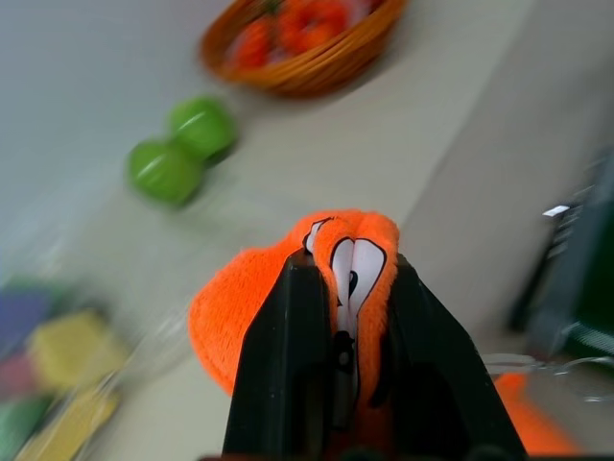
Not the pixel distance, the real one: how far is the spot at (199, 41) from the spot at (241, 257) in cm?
52 centimetres
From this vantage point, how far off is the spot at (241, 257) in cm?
11 centimetres
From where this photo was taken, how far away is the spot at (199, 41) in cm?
53 centimetres
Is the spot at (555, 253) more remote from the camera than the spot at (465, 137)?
nope
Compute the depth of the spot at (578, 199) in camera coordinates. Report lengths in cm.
21 centimetres
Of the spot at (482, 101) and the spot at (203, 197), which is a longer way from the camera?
the spot at (203, 197)
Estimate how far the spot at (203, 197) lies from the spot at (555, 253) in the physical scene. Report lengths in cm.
34 centimetres
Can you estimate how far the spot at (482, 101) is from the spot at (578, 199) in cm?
18 centimetres
